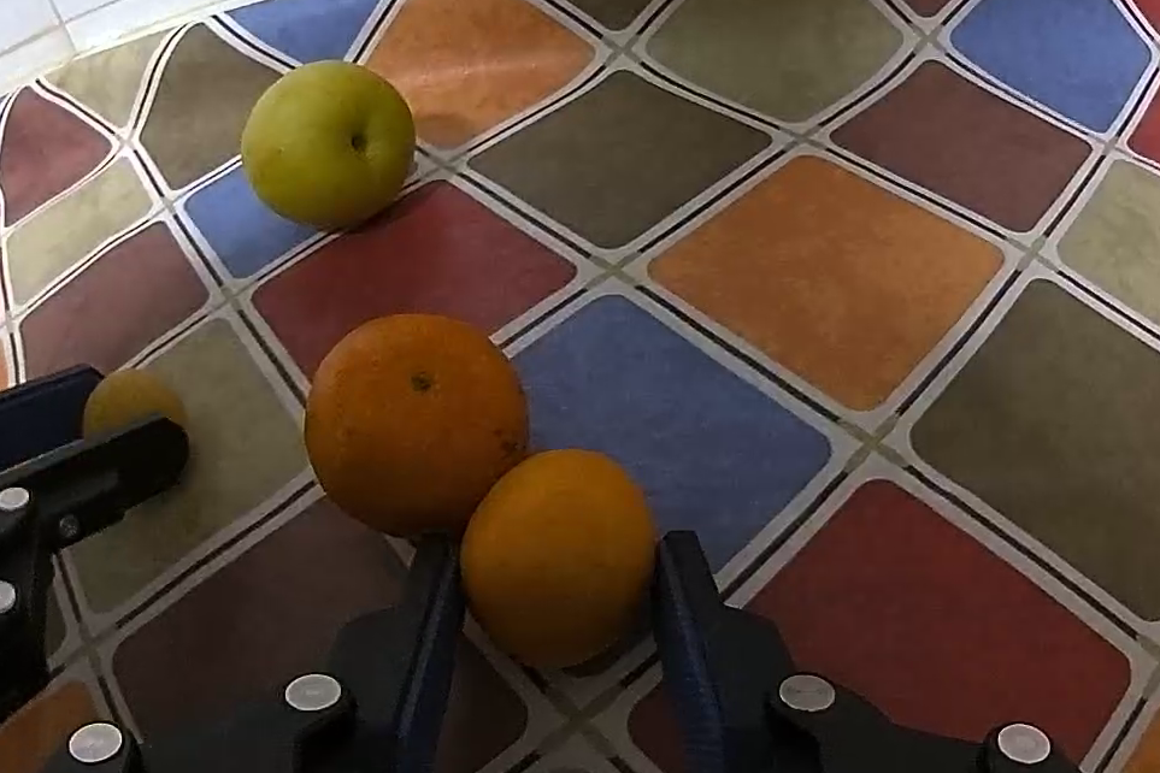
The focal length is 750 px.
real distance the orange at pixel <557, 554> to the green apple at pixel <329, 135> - 12.8 cm
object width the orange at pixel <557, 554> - 3.0 cm
